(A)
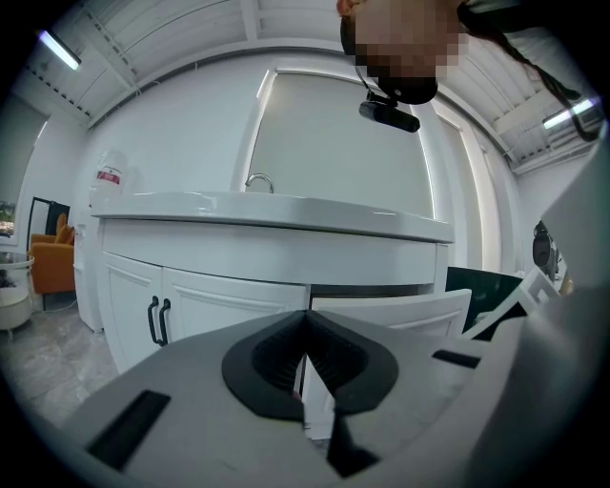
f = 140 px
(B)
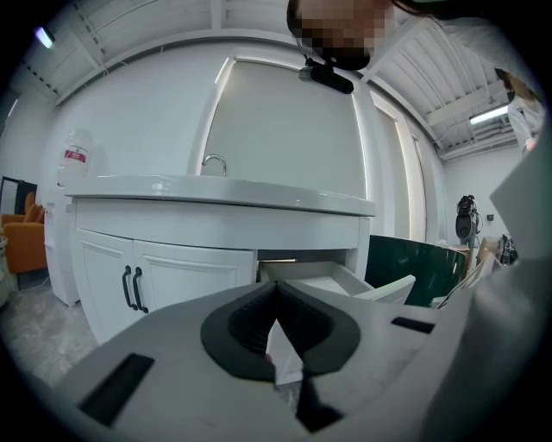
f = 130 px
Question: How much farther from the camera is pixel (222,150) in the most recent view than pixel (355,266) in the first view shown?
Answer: 62.4 cm

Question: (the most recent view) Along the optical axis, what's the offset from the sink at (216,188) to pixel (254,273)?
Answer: 3.9 cm

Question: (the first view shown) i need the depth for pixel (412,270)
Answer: 24.9 cm

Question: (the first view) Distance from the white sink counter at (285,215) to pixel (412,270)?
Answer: 26.8 cm

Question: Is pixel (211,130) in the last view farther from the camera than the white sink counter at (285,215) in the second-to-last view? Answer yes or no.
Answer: yes

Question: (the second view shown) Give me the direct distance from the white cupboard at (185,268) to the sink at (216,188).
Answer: 18.1 cm

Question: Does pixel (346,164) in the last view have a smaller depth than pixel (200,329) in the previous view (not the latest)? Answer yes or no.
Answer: no

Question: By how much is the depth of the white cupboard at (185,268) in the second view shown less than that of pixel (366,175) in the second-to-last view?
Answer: 69.9 cm

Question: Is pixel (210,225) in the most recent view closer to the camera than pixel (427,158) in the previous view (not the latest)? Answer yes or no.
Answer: yes

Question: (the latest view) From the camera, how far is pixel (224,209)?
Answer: 25.6 cm

